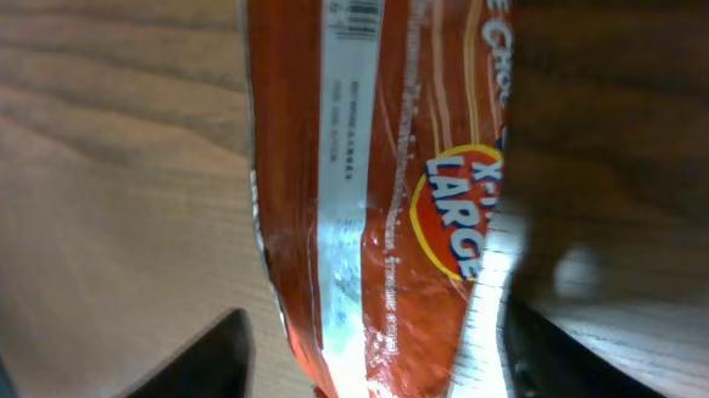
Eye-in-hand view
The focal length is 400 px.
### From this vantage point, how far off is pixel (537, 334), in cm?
7.3 centimeters

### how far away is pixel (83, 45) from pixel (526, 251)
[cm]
14.5 centimeters

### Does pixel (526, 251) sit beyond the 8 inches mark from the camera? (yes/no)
no

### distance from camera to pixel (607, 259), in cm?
8.3 centimeters

